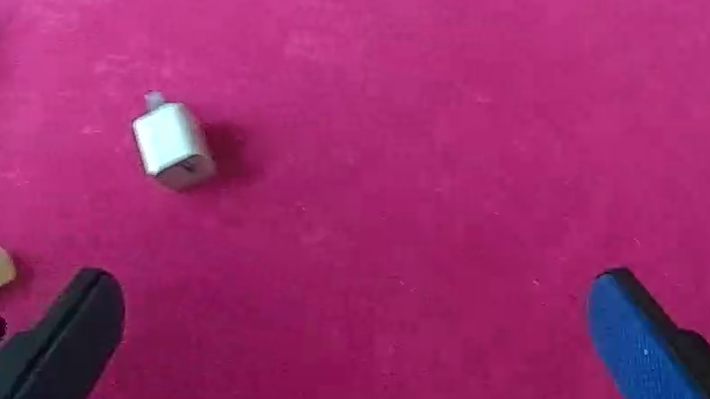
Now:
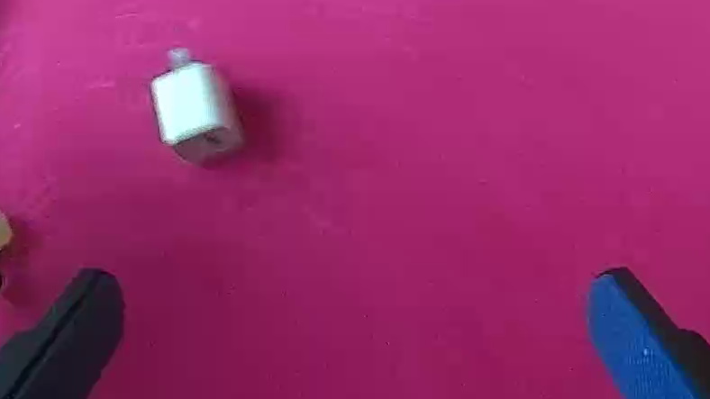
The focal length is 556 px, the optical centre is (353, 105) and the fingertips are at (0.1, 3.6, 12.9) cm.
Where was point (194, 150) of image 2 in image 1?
[175, 179]
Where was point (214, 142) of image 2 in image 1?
[192, 171]
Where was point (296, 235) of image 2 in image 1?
[274, 246]
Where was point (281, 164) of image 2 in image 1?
[258, 187]
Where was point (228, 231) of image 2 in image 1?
[213, 251]
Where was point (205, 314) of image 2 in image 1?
[198, 323]
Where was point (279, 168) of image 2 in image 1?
[257, 191]
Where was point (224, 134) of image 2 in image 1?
[200, 163]
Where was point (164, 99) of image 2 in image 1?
[144, 137]
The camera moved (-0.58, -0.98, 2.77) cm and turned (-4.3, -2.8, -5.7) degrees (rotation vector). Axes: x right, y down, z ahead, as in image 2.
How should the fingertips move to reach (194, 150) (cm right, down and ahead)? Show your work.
Match in image 1: (175, 179)
Lens distortion: small
Corrected for the turn = (175, 179) rotated by (4.3, 2.8, 5.7) degrees = (201, 120)
Shift in y = 120 - 150 = -30 px
Pixels from centre = 120 - 105 = 15 px
Depth = (focal length * move down - pixels from centre * move ahead) / shift = (556 * (-0.98) - 15 * 2.77) / (-30) = (-544.88 - 41.55) / (-30) = -586.43 / (-30) = 19.5 cm
Right of the camera ~ -5.8 cm
Down from the camera ~ 1.6 cm
Offset = (right, down, depth) - fingertips = (-5.8, 1.6, 19.5) - (0.1, 3.6, 12.9) = (-5.9, -2.0, 6.6) cm
Between the fingers? no
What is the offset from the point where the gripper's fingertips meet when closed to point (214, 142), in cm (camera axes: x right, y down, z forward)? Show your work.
Match in image 1: (192, 171)
Lens distortion: small
Corrected for the turn = (192, 171) rotated by (4.3, 2.8, 5.7) degrees = (218, 114)
Shift in y = 114 - 142 = -28 px
Pixels from centre = 114 - 105 = 9 px
Depth = (focal length * move down - pixels from centre * move ahead) / shift = (556 * (-0.98) - 9 * 2.77) / (-28) = (-544.88 - 24.93) / (-28) = -569.81 / (-28) = 20.4 cm
Right of the camera = (x - centre x) * depth / focal length = (214 - 353) * 20.4 / 556 = -5.1 cm
Down from the camera = (y - centre y) * depth / focal length = (142 - 105) * 20.4 / 556 = 1.4 cm
Offset = (right, down, depth) - fingertips = (-5.1, 1.4, 20.4) - (0.1, 3.6, 12.9) = (-5.2, -2.2, 7.5) cm
Between the fingers? no
